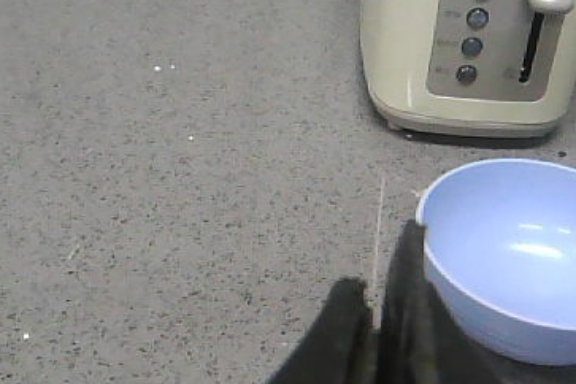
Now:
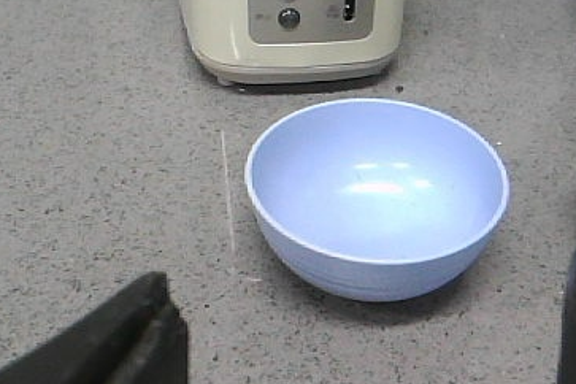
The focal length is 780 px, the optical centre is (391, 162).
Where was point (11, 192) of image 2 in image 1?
[198, 203]
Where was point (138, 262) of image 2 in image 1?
[304, 285]
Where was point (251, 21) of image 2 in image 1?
[430, 73]
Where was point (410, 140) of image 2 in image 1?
[574, 207]
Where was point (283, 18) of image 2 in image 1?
[461, 73]
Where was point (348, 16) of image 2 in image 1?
[523, 79]
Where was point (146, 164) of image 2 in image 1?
[317, 194]
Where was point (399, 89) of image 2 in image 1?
[561, 154]
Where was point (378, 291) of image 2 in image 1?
[534, 352]
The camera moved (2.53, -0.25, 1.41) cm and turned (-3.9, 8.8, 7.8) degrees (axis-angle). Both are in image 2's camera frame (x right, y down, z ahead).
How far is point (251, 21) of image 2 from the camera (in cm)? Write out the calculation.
Same point in image 1: (430, 73)
Lens distortion: small
With the camera's turn undone = (430, 73) rotated by (3.9, -8.8, -7.8) degrees = (294, 22)
Shift in x = 294 - 251 = 43 px
Pixels from centre = 294 - 391 = -97 px
Depth = (focal length · move right - pixels from centre · move ahead) / shift = (780 · 2.53 - (-97) · 1.41) / 43 = (1973.4 - (-136.77)) / 43 = 2110.17 / 43 = 49.1 cm
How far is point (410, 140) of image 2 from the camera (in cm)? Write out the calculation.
Same point in image 1: (574, 207)
Lens distortion: small
With the camera's turn undone = (574, 207) rotated by (3.9, -8.8, -7.8) degrees = (452, 137)
Shift in x = 452 - 410 = 42 px
Pixels from centre = 452 - 391 = 61 px
Depth = (focal length · move right - pixels from centre · move ahead) / shift = (780 · 2.53 - 61 · 1.41) / 42 = (1973.4 - 86.01) / 42 = 1887.39 / 42 = 44.9 cm
